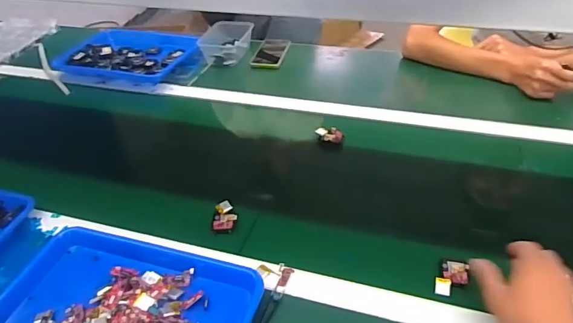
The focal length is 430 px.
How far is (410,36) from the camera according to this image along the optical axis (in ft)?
3.284

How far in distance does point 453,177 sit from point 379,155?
0.219m

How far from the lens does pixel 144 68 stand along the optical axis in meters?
1.040

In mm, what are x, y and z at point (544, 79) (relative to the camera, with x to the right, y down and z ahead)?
(513, -163, 845)

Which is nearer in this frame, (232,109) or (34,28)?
(34,28)

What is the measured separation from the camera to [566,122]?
1069 millimetres

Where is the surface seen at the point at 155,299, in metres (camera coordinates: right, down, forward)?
(-0.165, 0.174, 0.538)

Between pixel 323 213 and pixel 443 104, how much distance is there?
53.0 centimetres

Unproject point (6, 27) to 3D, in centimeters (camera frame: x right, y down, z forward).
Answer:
(-85.2, -40.7, 129.6)

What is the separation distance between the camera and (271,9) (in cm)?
36.6

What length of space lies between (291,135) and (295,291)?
1.032 m

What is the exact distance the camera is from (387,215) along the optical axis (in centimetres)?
131.6

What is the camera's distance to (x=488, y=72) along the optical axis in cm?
90.4

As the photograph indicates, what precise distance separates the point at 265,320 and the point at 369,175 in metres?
0.843

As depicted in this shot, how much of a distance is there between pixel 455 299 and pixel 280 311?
0.219 meters

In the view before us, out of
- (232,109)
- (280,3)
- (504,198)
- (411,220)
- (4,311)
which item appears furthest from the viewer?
(232,109)

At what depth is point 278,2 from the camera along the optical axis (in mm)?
362

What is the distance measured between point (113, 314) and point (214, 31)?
0.814 metres

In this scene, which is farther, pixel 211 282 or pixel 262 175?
pixel 262 175

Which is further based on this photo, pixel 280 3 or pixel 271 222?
pixel 271 222

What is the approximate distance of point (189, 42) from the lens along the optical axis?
1.134 meters

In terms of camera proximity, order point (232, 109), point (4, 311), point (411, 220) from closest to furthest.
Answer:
point (4, 311)
point (411, 220)
point (232, 109)

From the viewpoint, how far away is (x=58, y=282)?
601mm
